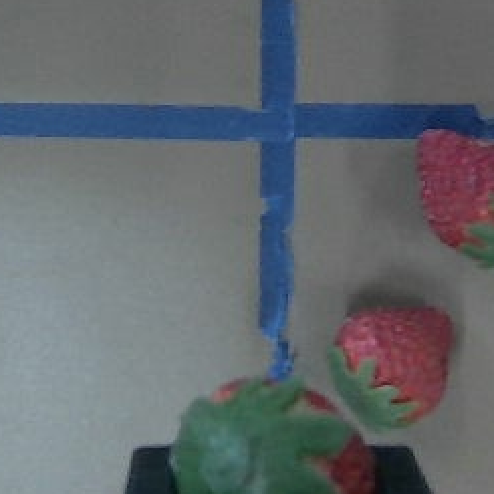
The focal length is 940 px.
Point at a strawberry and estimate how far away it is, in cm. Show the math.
Pixel: (275, 476)
Opposite edges: (178, 492), (374, 492)
Span in pixels = 374 − 178 = 196 px
Real span ≈ 2.9 cm
Depth = focal length × real span / span in pixels = 940 × 2.9 / 196 = 13.9 cm
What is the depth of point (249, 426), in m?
0.136
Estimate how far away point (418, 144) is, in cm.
25.6
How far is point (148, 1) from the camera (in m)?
0.258
